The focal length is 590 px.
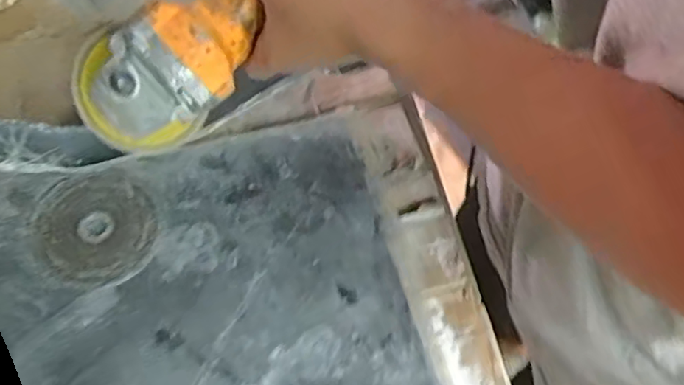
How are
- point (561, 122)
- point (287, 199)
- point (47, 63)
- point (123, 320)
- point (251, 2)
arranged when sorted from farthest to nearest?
point (47, 63) → point (287, 199) → point (123, 320) → point (251, 2) → point (561, 122)

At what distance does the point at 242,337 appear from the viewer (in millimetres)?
458

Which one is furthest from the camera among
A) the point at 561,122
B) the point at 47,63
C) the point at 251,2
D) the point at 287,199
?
the point at 47,63

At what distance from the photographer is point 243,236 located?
495mm

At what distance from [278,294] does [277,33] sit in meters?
0.225

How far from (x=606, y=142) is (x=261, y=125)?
35.1 centimetres

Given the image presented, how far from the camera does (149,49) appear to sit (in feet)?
1.147

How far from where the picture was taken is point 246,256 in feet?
1.598

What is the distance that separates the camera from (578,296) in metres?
0.424

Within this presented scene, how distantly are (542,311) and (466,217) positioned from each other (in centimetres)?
24.9

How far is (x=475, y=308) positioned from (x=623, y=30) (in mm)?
274

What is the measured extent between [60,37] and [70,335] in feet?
1.034

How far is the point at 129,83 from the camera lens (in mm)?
372

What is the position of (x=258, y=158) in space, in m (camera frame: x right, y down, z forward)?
(-0.075, -0.031, 0.525)

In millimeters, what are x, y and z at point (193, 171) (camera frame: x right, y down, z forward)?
(-131, -19, 521)

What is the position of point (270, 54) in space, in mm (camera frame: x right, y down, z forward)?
(-42, -82, 352)

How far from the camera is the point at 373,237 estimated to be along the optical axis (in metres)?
0.500

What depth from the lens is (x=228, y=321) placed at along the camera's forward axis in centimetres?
46.3

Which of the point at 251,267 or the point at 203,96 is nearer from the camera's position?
the point at 203,96

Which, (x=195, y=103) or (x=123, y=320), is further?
(x=123, y=320)

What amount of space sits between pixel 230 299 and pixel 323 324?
0.078m

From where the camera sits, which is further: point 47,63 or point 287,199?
point 47,63

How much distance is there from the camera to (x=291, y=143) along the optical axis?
1.748ft
